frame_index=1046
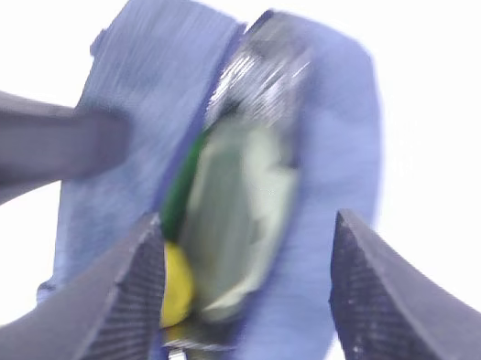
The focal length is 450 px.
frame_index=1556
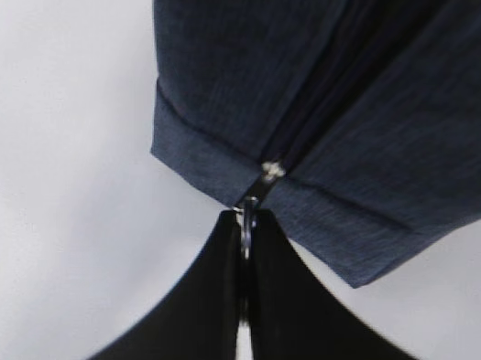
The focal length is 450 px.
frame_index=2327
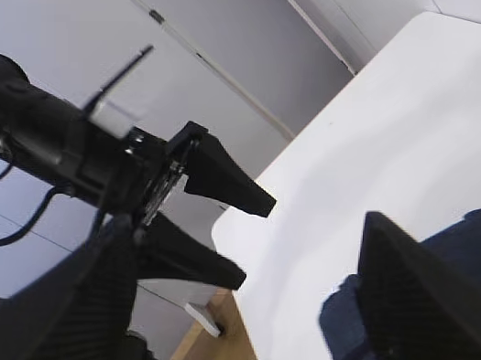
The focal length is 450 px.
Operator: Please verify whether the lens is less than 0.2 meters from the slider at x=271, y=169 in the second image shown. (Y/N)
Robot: Y.
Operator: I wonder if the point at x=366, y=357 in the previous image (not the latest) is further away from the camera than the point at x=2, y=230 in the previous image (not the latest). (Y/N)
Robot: N.
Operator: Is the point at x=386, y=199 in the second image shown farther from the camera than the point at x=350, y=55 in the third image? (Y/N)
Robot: N.
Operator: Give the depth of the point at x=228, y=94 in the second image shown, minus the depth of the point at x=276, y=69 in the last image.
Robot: -1.451 meters.
